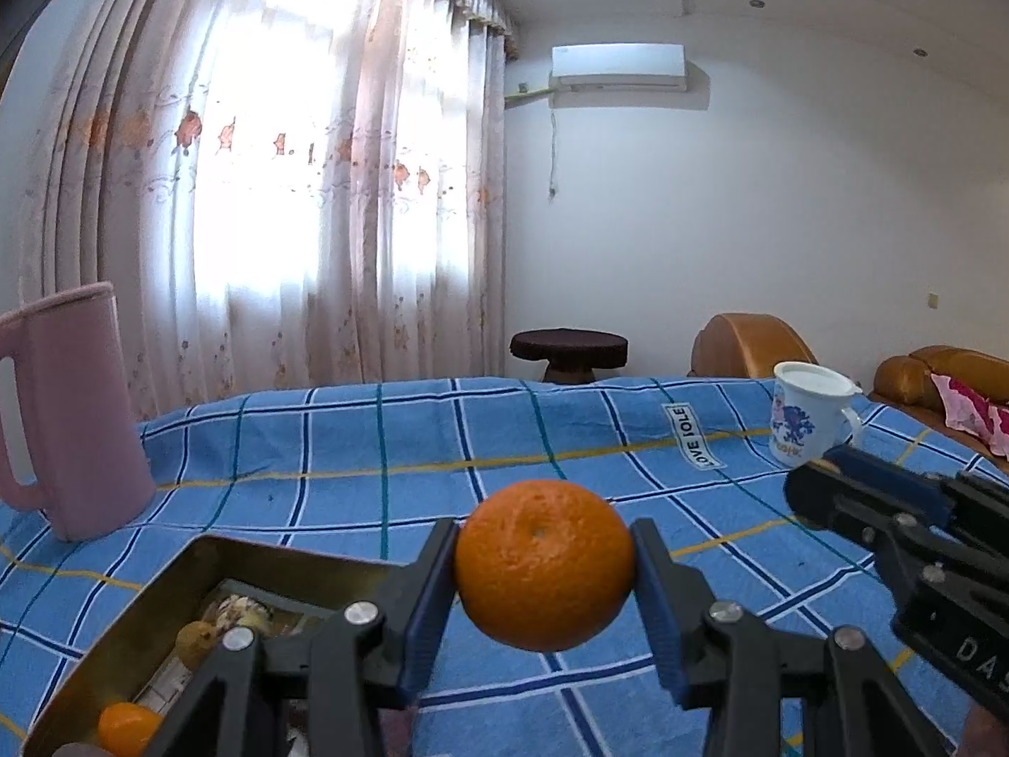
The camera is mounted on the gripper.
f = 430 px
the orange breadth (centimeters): 4
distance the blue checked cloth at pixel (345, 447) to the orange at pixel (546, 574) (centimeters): 34
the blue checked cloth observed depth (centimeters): 38
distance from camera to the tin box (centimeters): 19
